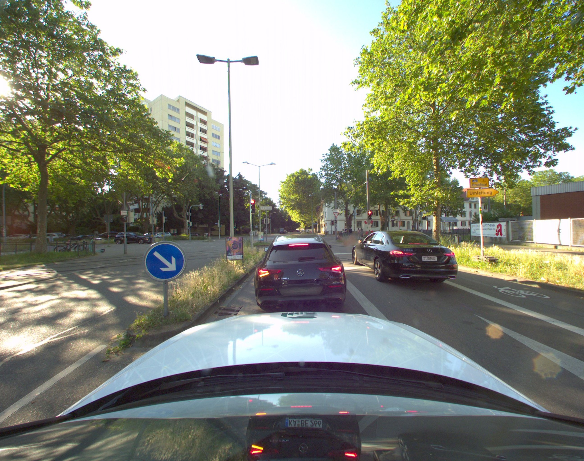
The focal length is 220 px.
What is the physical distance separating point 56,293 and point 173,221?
2049 inches

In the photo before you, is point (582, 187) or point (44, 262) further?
point (582, 187)

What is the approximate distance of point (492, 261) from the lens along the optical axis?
8.18 m

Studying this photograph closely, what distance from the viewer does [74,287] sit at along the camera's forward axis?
21.4ft

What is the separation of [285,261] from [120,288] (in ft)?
18.1

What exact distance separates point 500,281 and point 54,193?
2690cm

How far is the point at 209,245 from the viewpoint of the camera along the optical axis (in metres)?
23.1

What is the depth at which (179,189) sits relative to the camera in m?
42.4

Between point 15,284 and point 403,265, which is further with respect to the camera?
point 15,284

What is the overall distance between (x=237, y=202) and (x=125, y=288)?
5344cm

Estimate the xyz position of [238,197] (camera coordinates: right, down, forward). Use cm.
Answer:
(-1591, -880, 6059)

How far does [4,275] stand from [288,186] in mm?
59256

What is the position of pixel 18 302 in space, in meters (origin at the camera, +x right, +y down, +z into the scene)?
(-6.69, 1.74, 5.27)

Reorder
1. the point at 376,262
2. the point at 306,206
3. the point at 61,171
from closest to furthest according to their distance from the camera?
the point at 376,262, the point at 61,171, the point at 306,206

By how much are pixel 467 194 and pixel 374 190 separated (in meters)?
25.7

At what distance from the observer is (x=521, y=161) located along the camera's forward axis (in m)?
14.1

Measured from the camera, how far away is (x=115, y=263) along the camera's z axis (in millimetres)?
11443

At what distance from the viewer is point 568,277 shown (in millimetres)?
5846

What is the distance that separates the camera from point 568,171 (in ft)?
255

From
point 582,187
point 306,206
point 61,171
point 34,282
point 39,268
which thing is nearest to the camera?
point 34,282

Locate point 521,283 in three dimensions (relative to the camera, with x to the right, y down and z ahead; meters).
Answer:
(6.24, 1.47, 6.04)

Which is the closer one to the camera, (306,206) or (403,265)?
(403,265)

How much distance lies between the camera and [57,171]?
16883mm
